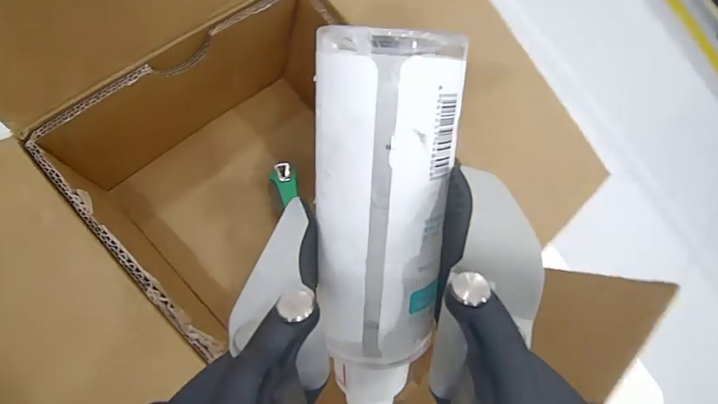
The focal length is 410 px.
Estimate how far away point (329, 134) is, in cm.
10.0
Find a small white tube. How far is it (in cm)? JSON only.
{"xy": [387, 91], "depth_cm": 9.2}
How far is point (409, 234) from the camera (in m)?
0.105
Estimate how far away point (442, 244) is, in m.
0.109
